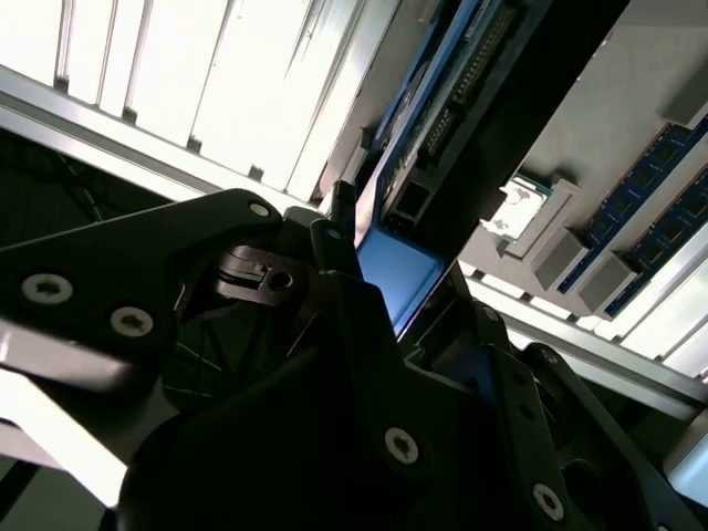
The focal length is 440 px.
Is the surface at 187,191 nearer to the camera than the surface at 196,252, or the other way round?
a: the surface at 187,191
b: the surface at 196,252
b
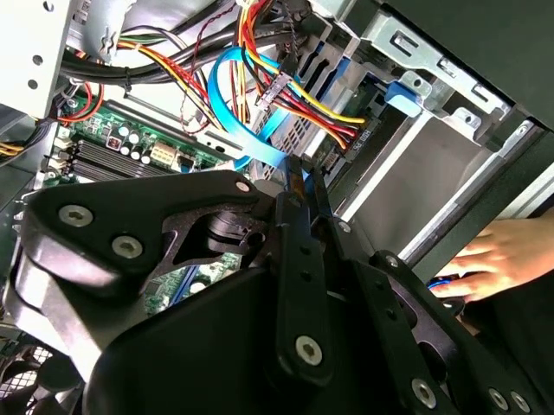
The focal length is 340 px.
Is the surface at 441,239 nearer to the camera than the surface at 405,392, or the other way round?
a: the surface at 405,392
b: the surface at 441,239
a
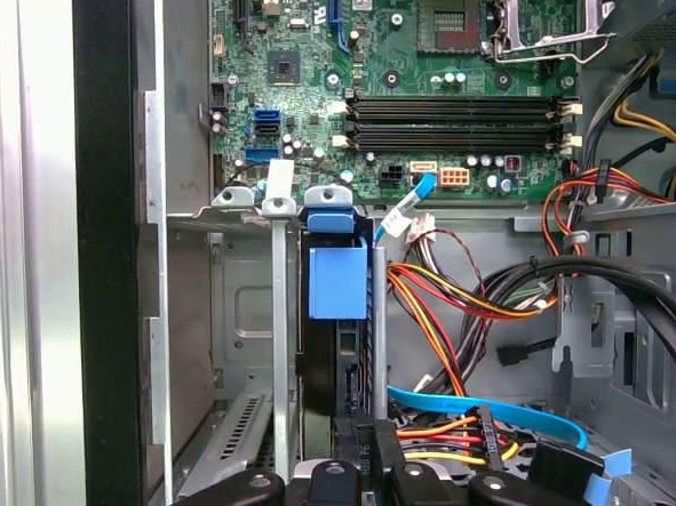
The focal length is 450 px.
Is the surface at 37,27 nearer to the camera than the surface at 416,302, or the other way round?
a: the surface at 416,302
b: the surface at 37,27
a
